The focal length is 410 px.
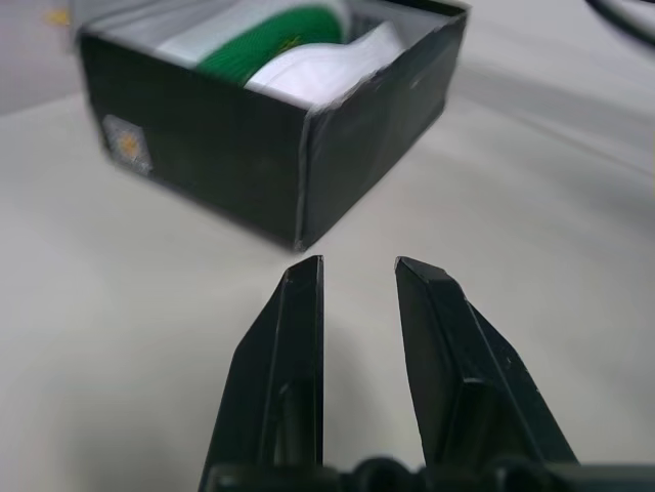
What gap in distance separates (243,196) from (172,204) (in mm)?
46

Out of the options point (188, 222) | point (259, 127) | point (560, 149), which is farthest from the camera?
point (560, 149)

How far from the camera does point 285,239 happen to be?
0.179m

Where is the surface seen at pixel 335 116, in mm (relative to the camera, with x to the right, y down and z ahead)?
(3, -48, 148)

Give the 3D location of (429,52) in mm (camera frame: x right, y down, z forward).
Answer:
(52, -99, 204)

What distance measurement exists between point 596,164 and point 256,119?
22.0 centimetres

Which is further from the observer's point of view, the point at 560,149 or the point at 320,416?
the point at 560,149

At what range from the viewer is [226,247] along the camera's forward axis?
7.18 inches

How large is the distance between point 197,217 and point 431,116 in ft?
0.532

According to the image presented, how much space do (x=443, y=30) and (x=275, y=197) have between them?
0.131m

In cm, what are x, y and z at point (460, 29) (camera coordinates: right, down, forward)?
(7.7, -12.7, 23.2)

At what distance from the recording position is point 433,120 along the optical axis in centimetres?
26.8

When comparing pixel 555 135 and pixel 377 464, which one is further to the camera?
pixel 555 135

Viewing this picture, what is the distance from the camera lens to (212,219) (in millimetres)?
194

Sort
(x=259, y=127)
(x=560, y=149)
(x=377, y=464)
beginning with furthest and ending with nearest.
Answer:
(x=560, y=149) → (x=259, y=127) → (x=377, y=464)

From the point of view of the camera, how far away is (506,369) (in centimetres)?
6.4

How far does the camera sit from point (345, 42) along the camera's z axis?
260mm

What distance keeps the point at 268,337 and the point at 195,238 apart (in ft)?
0.421

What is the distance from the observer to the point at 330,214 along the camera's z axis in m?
0.187

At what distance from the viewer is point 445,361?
6.5 centimetres

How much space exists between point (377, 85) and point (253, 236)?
0.281ft

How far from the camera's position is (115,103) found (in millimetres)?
186
